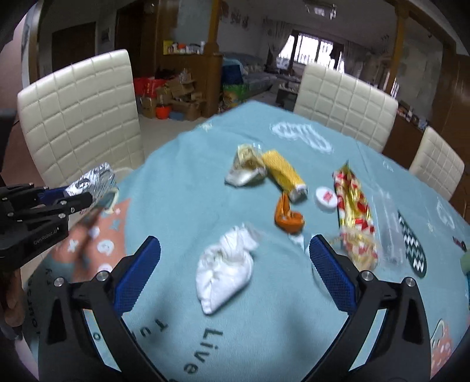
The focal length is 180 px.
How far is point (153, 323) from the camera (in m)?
0.112
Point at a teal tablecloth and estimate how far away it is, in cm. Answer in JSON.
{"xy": [206, 323], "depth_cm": 12.1}
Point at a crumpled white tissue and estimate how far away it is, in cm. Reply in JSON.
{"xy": [226, 273], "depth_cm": 14.1}
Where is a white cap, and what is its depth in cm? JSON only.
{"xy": [325, 199], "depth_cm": 23.5}
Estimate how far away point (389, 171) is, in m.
0.372
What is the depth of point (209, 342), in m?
0.109
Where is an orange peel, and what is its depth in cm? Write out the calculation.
Position in the image: (288, 217)
Endpoints: (276, 225), (294, 211)
Span in the image = √((294 - 276)² + (225 - 211)²) = 23 px
Actual span ≈ 2.7 cm
Depth = focal length × actual span / span in the image = 180 × 2.7 / 23 = 21.1 cm
